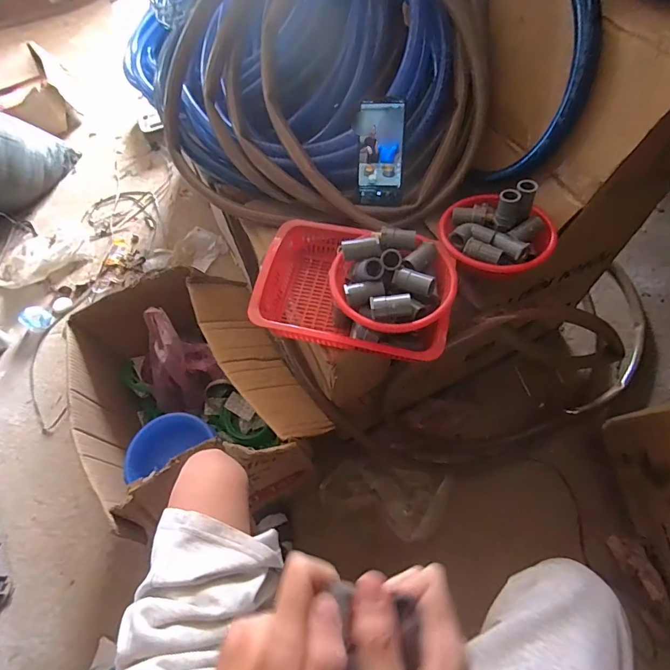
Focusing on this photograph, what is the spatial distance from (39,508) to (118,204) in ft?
3.342

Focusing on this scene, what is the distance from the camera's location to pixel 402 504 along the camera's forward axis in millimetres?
977

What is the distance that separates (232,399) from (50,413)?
0.540m

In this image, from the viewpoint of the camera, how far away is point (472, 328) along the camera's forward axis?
0.691 m

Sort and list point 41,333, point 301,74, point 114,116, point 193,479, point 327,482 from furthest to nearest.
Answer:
point 114,116
point 41,333
point 327,482
point 301,74
point 193,479

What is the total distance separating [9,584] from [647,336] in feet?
5.527

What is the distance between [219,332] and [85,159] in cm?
128.2

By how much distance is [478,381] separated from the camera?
3.569 ft

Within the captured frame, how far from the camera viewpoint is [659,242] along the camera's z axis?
1370mm

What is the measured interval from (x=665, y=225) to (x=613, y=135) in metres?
1.085

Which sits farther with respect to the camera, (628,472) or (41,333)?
(41,333)

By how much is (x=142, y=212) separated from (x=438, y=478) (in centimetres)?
130.3

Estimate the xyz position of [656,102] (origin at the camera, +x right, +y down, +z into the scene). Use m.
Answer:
(0.413, -0.299, 0.557)

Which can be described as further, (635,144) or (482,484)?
(482,484)

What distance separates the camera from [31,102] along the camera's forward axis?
1682 mm

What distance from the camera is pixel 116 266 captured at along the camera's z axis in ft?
4.578

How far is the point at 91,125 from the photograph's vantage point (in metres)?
1.822

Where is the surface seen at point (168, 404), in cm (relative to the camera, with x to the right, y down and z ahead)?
(-38.0, 15.9, 98.8)

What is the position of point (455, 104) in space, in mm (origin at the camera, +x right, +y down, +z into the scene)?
(199, -382, 718)

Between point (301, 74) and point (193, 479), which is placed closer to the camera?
point (193, 479)

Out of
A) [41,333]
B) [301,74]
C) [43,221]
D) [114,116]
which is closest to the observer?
[301,74]

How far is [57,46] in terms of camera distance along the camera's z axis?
6.800ft

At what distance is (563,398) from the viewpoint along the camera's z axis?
109.9cm
